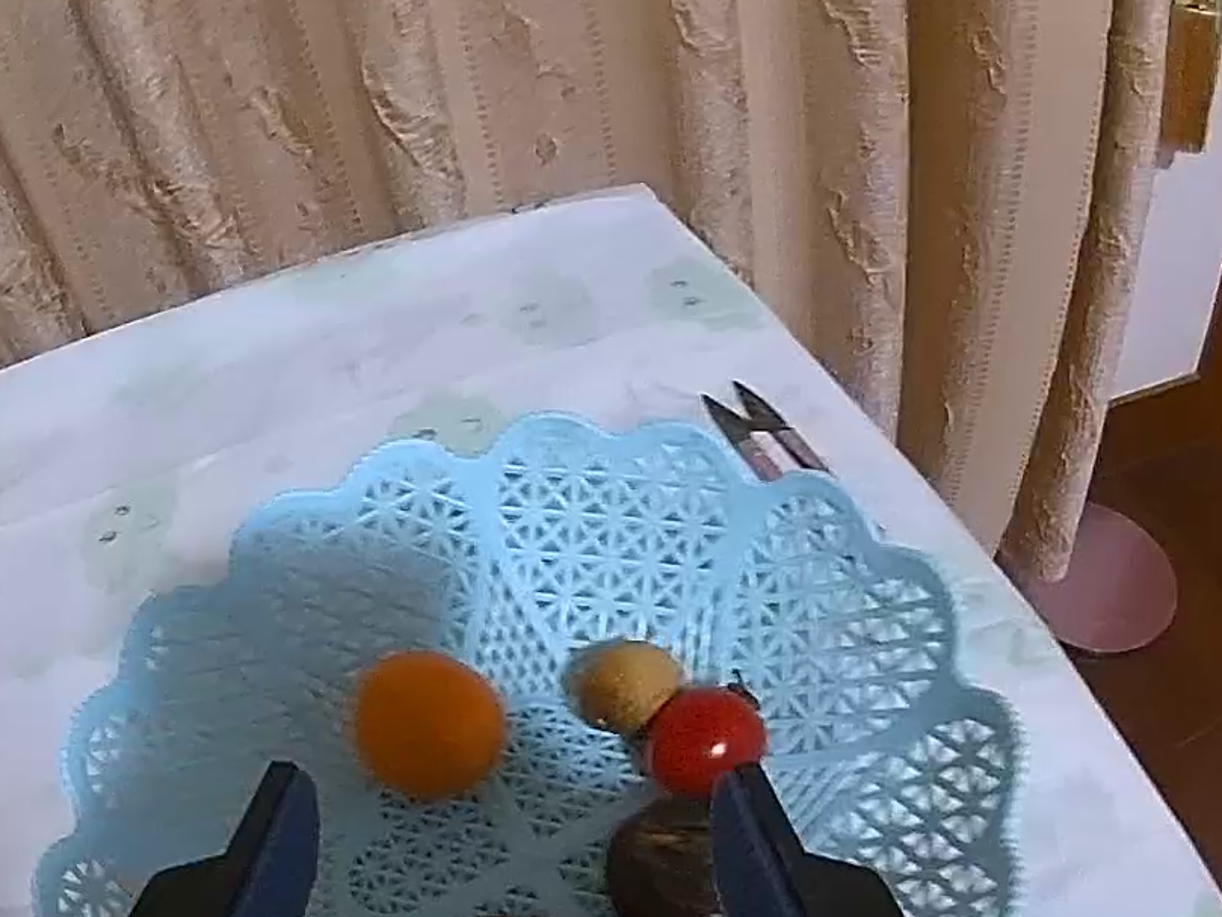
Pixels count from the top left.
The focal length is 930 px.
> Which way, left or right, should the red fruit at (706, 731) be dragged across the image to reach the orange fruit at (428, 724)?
Left.
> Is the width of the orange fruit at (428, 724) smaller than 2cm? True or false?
False.
